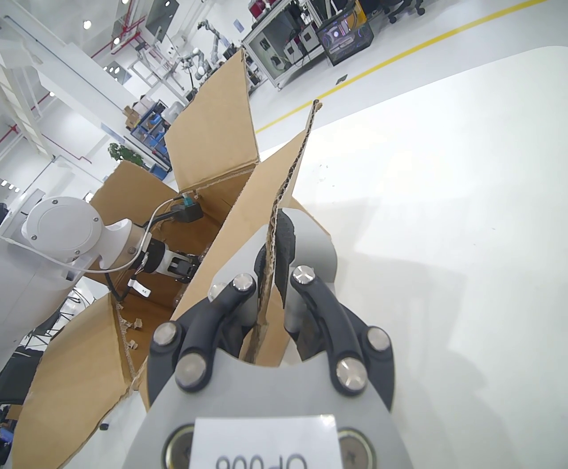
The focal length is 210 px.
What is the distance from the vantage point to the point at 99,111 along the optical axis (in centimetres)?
493.6

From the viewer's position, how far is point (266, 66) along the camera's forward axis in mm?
3197

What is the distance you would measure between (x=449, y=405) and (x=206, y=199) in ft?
1.340

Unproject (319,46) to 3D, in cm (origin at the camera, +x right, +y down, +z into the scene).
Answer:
(59.4, -238.1, 263.2)

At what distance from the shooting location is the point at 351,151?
395 millimetres

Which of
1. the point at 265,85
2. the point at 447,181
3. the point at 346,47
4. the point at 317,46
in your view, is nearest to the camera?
the point at 447,181

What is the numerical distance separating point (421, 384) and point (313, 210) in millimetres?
271

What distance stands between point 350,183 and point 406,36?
2.364 m

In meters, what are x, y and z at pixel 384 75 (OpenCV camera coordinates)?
(0.886, -1.227, 1.608)

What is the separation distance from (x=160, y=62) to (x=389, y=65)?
6203 millimetres

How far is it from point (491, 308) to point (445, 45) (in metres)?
2.023

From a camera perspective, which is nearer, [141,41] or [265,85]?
[265,85]

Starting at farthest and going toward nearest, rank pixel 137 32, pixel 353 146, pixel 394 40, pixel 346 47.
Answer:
pixel 137 32
pixel 346 47
pixel 394 40
pixel 353 146

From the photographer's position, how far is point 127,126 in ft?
18.051

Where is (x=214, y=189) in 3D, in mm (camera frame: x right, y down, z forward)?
(-98, -65, 351)

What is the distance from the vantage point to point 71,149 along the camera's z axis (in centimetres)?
594.7

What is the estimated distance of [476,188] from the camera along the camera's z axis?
0.707ft

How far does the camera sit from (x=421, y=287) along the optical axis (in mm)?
207

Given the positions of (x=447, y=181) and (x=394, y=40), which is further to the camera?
(x=394, y=40)

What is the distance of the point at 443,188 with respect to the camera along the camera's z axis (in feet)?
0.792

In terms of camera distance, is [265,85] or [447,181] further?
[265,85]

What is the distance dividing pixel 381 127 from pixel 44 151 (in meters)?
8.806

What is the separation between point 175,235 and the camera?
41.9cm
